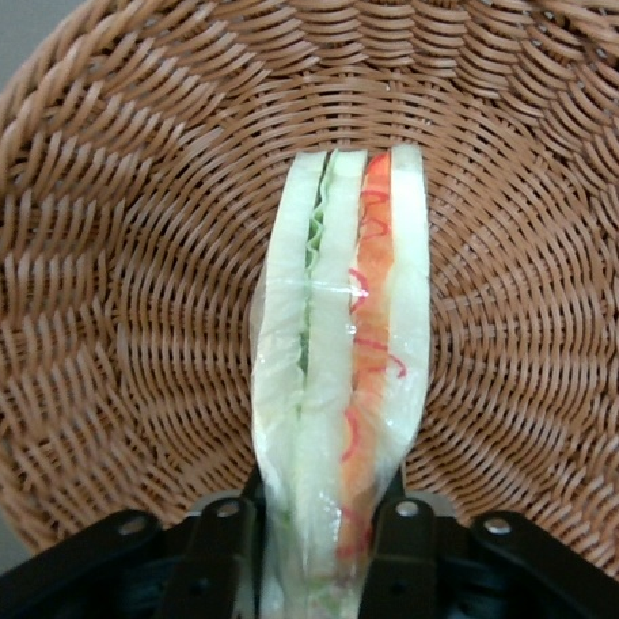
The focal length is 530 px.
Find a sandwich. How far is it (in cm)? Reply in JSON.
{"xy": [341, 375], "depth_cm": 13.7}
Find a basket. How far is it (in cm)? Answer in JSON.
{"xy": [587, 238], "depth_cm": 21.5}
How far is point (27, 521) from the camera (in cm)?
19.9
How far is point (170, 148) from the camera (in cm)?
21.2
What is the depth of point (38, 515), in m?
0.202
